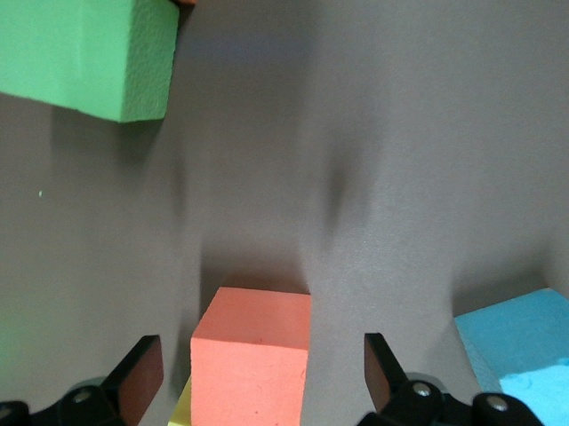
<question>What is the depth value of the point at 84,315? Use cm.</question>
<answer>24.4 centimeters</answer>
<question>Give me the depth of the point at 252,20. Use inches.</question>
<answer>7.4 inches</answer>
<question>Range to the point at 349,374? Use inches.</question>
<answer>9.5 inches</answer>
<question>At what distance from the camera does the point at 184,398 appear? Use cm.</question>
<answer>20.5 centimeters</answer>
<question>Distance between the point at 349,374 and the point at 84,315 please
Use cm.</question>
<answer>19.4 centimeters</answer>
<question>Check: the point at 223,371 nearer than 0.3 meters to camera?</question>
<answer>Yes</answer>
